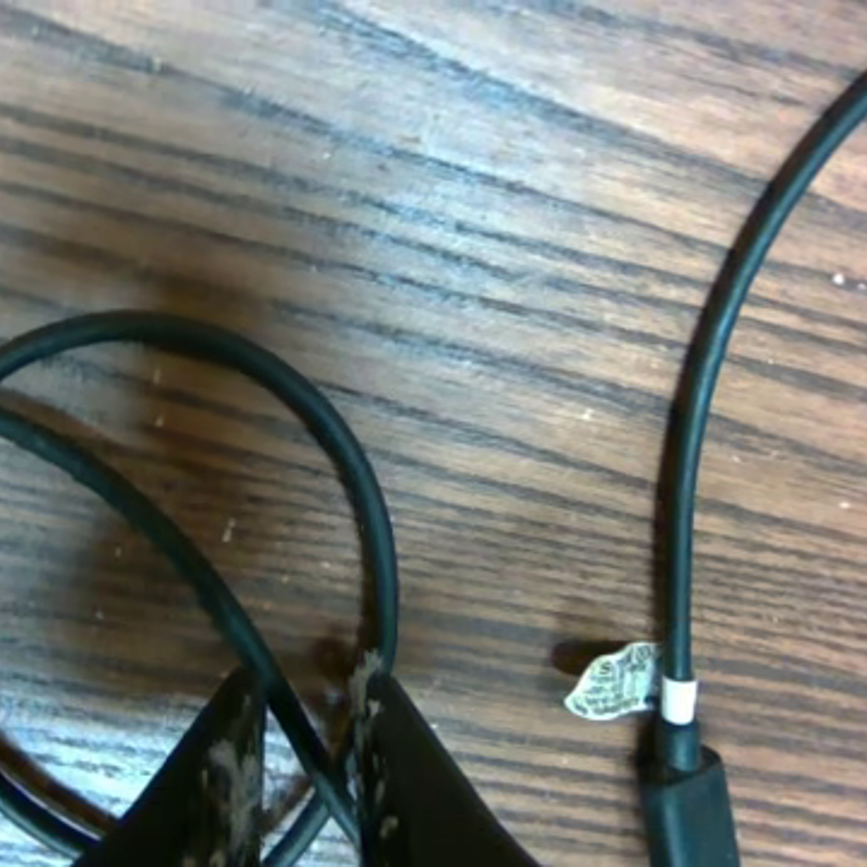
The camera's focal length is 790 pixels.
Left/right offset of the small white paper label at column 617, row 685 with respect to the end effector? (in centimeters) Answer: Looks like 4.1 cm to the right.
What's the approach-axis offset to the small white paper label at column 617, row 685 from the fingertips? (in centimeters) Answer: I'd say 0.9 cm.
